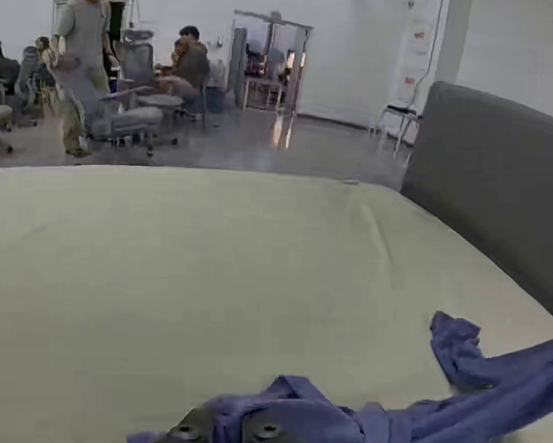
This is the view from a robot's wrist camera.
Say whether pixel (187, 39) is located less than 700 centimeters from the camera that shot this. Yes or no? yes
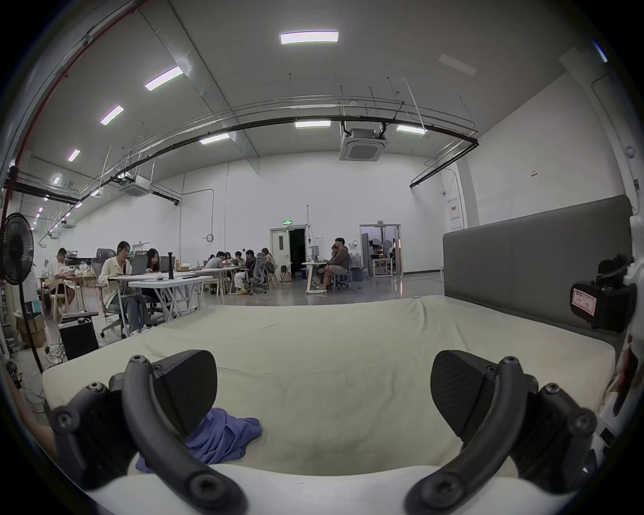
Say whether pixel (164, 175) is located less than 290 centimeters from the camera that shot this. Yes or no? no
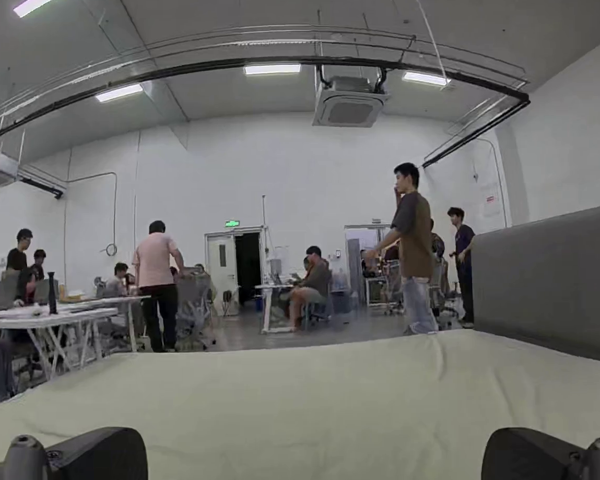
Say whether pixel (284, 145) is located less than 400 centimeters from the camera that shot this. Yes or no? no
